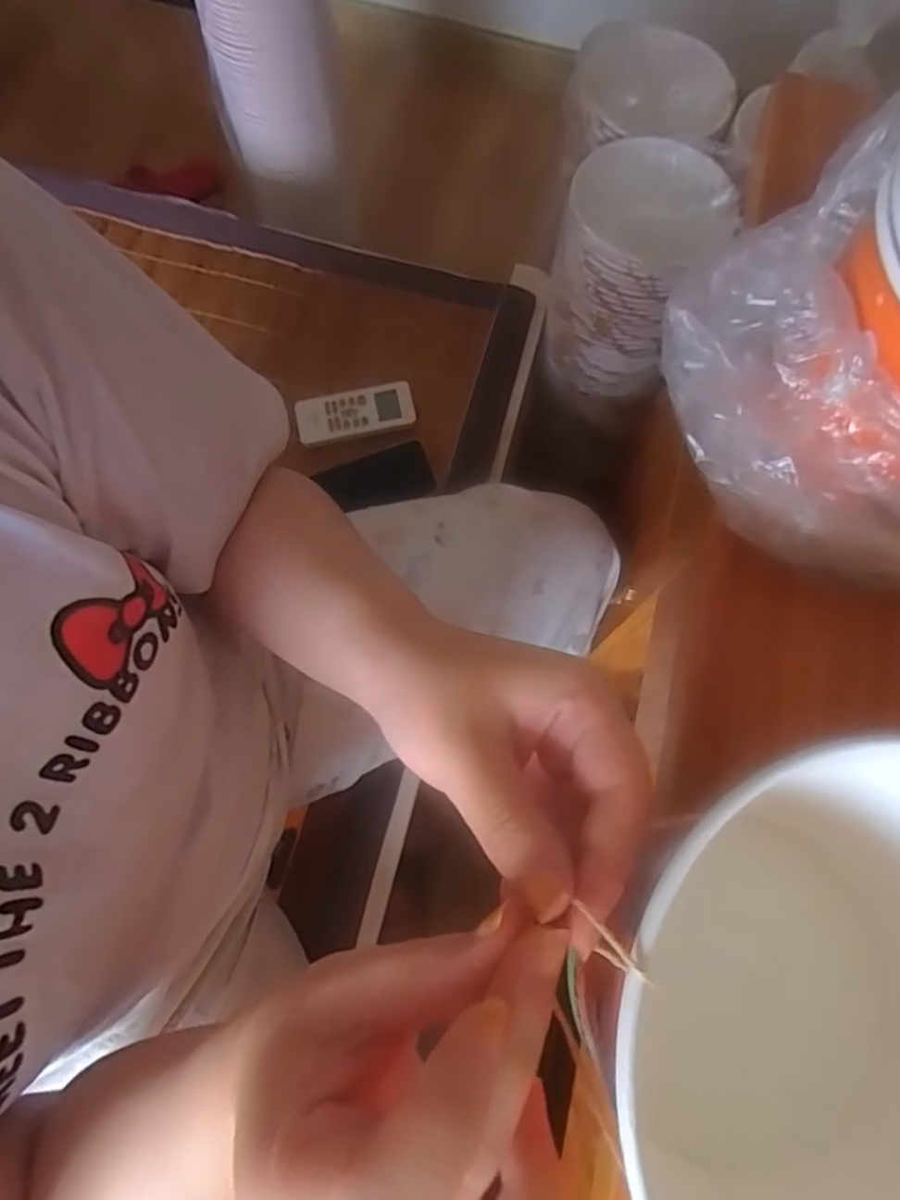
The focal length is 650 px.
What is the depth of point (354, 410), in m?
0.729
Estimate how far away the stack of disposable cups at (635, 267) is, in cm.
74.3
